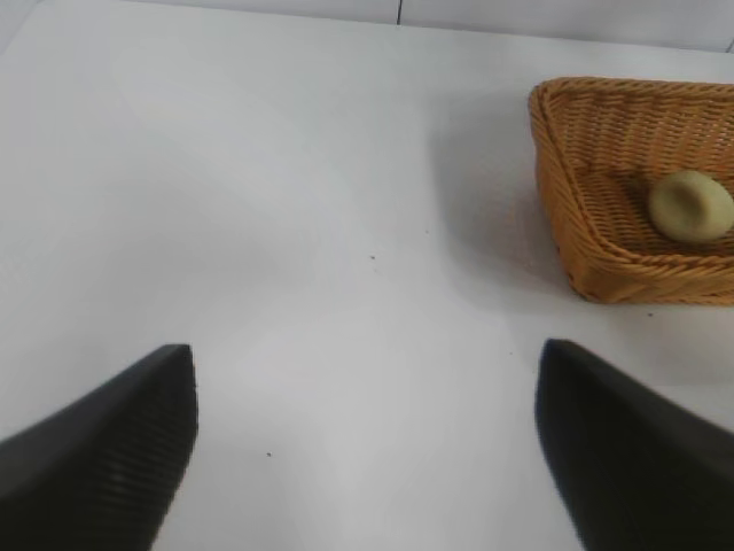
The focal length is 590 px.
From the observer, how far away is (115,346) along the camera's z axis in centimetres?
39.3

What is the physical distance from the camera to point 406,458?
0.361 meters

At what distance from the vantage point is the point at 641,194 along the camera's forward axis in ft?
1.668

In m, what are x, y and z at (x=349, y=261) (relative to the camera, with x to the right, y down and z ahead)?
(-0.019, 0.001, 0.458)

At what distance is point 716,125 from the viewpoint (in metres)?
0.507

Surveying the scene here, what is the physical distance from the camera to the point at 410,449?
365mm

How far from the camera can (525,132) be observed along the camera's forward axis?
0.573m

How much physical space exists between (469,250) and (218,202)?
0.679 ft

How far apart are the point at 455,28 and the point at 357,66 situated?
14.6 cm

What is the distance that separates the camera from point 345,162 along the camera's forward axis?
52.5cm

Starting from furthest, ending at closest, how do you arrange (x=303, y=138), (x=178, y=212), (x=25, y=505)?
1. (x=303, y=138)
2. (x=178, y=212)
3. (x=25, y=505)

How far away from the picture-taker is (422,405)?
385 millimetres

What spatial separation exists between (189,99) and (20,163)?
154 mm

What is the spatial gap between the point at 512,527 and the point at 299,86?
1.422 ft

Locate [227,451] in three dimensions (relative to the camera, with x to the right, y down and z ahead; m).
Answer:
(-0.087, 0.114, 0.355)

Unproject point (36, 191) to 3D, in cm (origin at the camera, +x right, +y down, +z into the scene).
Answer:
(-26.7, -5.4, 47.2)

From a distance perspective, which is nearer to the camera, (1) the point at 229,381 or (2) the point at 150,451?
(2) the point at 150,451

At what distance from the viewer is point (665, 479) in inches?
3.05

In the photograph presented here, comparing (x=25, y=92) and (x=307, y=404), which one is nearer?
(x=307, y=404)

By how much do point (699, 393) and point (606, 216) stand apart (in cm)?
15.0

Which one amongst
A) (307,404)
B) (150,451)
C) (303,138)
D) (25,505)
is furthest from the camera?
(303,138)

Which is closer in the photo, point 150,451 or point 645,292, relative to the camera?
point 150,451

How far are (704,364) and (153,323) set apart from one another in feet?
1.266
